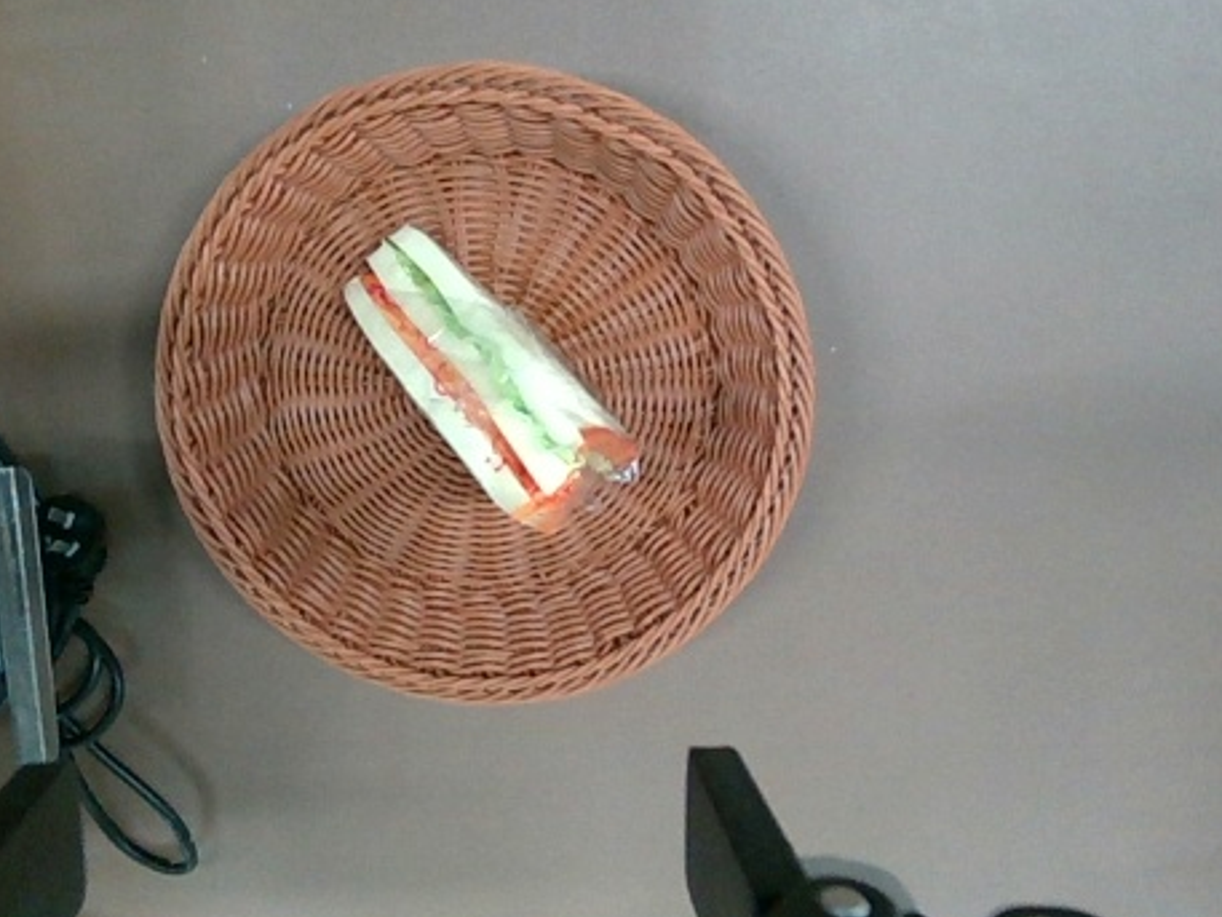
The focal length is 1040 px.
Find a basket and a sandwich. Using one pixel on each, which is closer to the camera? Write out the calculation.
Basket: pixel (699, 538), depth ≈ 49.5 cm
Sandwich: pixel (485, 378), depth ≈ 41.0 cm
Compare the depths: 41.0 < 49.5
Closer to the camera: sandwich
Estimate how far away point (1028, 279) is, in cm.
49.2
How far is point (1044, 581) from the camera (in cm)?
53.3
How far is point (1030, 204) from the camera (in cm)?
48.3
